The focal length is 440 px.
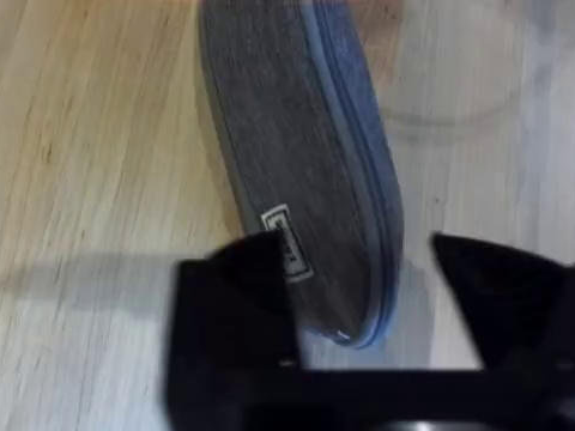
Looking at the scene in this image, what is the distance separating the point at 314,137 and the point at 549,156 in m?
0.195

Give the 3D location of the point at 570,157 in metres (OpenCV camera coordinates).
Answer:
(0.192, -0.039, 0.309)

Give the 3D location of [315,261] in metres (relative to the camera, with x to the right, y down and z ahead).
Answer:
(0.013, 0.022, 0.209)

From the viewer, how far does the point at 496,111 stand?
11.94 inches

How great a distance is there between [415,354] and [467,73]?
7.44 inches

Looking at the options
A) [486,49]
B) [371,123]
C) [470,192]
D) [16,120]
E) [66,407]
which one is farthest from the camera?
[486,49]

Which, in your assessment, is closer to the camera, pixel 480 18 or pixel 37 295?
pixel 37 295

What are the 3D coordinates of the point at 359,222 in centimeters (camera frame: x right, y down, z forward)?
(3.1, 0.3, 18.9)

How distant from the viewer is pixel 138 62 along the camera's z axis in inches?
10.09

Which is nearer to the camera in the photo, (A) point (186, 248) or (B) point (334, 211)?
(B) point (334, 211)

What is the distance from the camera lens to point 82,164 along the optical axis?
239 mm

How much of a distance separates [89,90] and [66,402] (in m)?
0.171

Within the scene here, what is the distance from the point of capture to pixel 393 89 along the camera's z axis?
0.950ft

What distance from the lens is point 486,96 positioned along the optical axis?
0.304 m

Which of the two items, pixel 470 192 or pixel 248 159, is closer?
pixel 248 159

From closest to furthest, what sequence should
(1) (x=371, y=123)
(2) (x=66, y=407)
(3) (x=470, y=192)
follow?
(1) (x=371, y=123) < (2) (x=66, y=407) < (3) (x=470, y=192)

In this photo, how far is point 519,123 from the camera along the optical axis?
305 mm

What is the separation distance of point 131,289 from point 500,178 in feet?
0.788

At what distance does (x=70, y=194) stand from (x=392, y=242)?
0.565ft

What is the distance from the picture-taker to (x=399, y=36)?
0.298m

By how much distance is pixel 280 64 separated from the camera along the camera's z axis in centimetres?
20.9

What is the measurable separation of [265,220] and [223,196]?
0.037 meters

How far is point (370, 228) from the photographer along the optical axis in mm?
187
